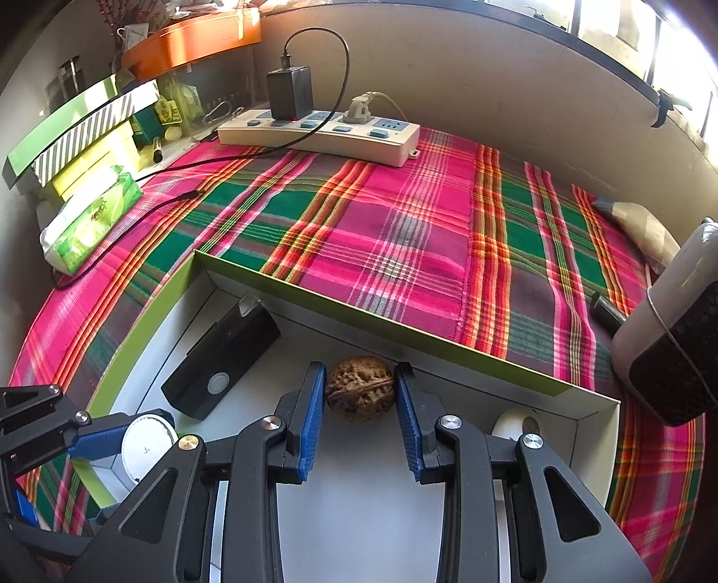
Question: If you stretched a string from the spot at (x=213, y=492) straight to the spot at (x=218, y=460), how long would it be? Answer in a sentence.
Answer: The actual distance between the spot at (x=213, y=492) and the spot at (x=218, y=460) is close to 0.5in.

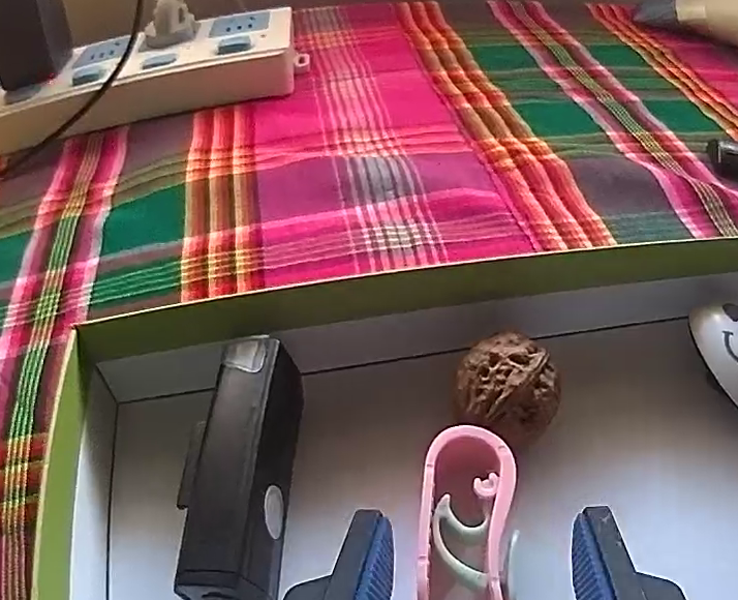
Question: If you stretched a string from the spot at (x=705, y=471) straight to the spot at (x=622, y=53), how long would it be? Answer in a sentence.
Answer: The actual distance between the spot at (x=705, y=471) and the spot at (x=622, y=53) is close to 11.6in.

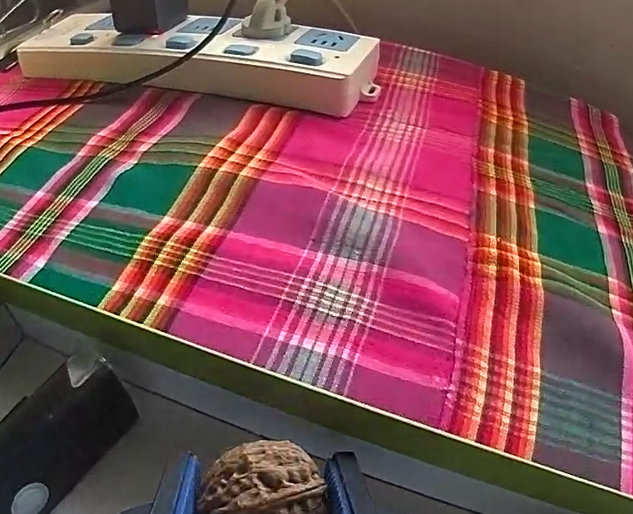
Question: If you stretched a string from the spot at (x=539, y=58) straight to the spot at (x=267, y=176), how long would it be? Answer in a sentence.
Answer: The actual distance between the spot at (x=539, y=58) and the spot at (x=267, y=176) is close to 11.7in.

